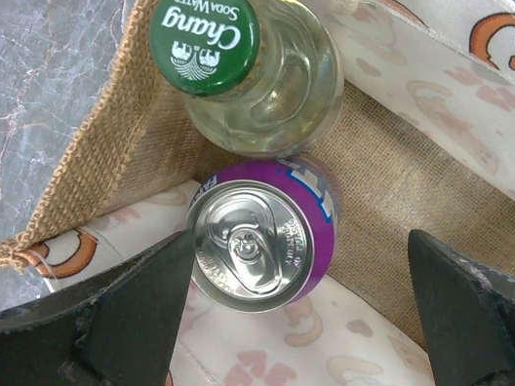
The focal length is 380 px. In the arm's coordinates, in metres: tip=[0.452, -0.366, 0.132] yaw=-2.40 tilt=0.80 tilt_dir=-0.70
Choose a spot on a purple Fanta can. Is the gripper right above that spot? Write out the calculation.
Purple Fanta can: at (262, 216)
Where the gripper would land: (298, 236)
Offset right in the image ≈ -0.012 m
Offset up in the image ≈ 0.009 m
Image right, in the arm's axes = (cos(yaw), sin(yaw)) = (cos(-2.40), sin(-2.40)) = (-0.737, -0.675)
Image up, in the arm's axes = (-sin(yaw), cos(yaw)) = (0.675, -0.737)
Move = offset right · image right + offset up · image up = -0.012 · (-0.737, -0.675) + 0.009 · (0.675, -0.737) = (0.015, 0.001) m
Target = tip + move = (0.452, -0.366) + (0.015, 0.001) = (0.467, -0.365) m
Distance to move = √(0.015² + 0.001²) = 0.015 m
Lined up (within 0.02 m)? 0.015 < 0.02, so yes
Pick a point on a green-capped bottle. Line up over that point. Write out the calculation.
Green-capped bottle: at (252, 60)
Where the gripper would land: (298, 236)
Offset right in the image ≈ -0.002 m
Offset up in the image ≈ 0.054 m
Image right, in the arm's axes = (cos(yaw), sin(yaw)) = (cos(-2.40), sin(-2.40)) = (-0.737, -0.675)
Image up, in the arm's axes = (-sin(yaw), cos(yaw)) = (0.675, -0.737)
Move = offset right · image right + offset up · image up = -0.002 · (-0.737, -0.675) + 0.054 · (0.675, -0.737) = (0.038, -0.038) m
Target = tip + move = (0.452, -0.366) + (0.038, -0.038) = (0.490, -0.404) m
Distance to move = √(0.038² + (-0.038)²) = 0.054 m
Lined up before the move (within 0.02 m)? 0.054 ≥ 0.02, so no
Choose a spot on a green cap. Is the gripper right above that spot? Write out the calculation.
Green cap: at (204, 31)
Where the gripper would land: (298, 236)
Offset right in the image ≈ -0.011 m
Offset up in the image ≈ 0.060 m
Image right, in the arm's axes = (cos(yaw), sin(yaw)) = (cos(-2.40), sin(-2.40)) = (-0.737, -0.675)
Image up, in the arm's axes = (-sin(yaw), cos(yaw)) = (0.675, -0.737)
Move = offset right · image right + offset up · image up = -0.011 · (-0.737, -0.675) + 0.060 · (0.675, -0.737) = (0.049, -0.037) m
Target = tip + move = (0.452, -0.366) + (0.049, -0.037) = (0.501, -0.403) m
Distance to move = √(0.049² + (-0.037)²) = 0.061 m
Lined up (within 0.02 m)? 0.061 ≥ 0.02, so no
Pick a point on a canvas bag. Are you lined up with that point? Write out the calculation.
Canvas bag: at (403, 183)
Where the gripper would land: (298, 236)
Offset right in the image ≈ 0.054 m
Offset up in the image ≈ 0.012 m
Image right, in the arm's axes = (cos(yaw), sin(yaw)) = (cos(-2.40), sin(-2.40)) = (-0.737, -0.675)
Image up, in the arm's axes = (-sin(yaw), cos(yaw)) = (0.675, -0.737)
Move = offset right · image right + offset up · image up = 0.054 · (-0.737, -0.675) + 0.012 · (0.675, -0.737) = (-0.032, -0.045) m
Target = tip + move = (0.452, -0.366) + (-0.032, -0.045) = (0.420, -0.411) m
Distance to move = √((-0.032)² + (-0.045)²) = 0.055 m
Lined up (within 0.02 m)? 0.055 ≥ 0.02, so no
